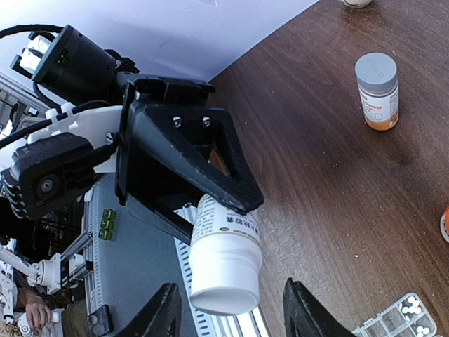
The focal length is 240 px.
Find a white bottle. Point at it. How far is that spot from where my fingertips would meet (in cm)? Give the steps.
Where the fingertips would meet: at (231, 294), depth ≈ 9.2 cm
White bottle: at (225, 260), depth ≈ 8.8 cm
Forward = object depth - fingertip depth = 8.8 - 9.2 = -0.4 cm
Right of the fingertips ≈ -0.3 cm
Down from the fingertips ≈ -1.8 cm
Straight-line distance = √(forward² + right² + down²) = √((-0.4)² + (-0.3)² + (-1.8)²) = 1.9 cm
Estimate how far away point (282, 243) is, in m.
0.326
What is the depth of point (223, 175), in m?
0.115
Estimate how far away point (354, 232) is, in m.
0.271
